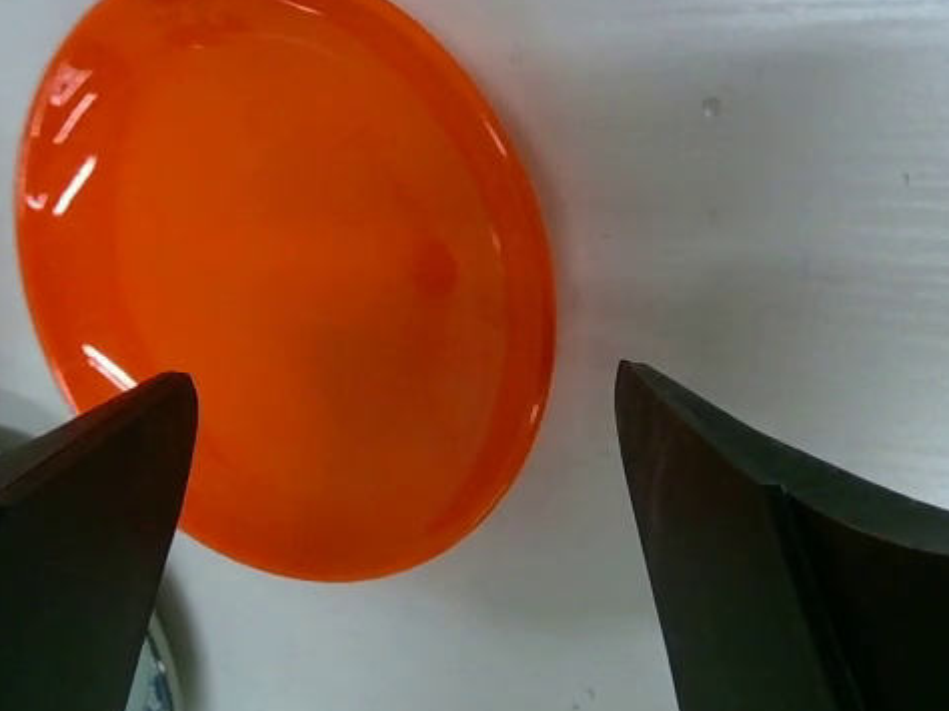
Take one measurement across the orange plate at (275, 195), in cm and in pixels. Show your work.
Physical size: about 15.2 cm
Edge pixels: (78, 23), (499, 498)
Apparent size = sqrt((499 - 78)^2 + (498 - 23)^2) = 635 px
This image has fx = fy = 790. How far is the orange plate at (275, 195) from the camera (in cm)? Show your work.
Distance from the camera = focal length * physical size / apparent size = 790 * 15.2 / 635 = 18.9 cm
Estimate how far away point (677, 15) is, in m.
0.148
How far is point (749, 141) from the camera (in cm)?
14.8
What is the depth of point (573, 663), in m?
0.196
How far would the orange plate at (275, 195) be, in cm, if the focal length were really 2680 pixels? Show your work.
Distance from the camera = focal length * physical size / apparent size = 2680 * 15.2 / 635 = 64.2 cm
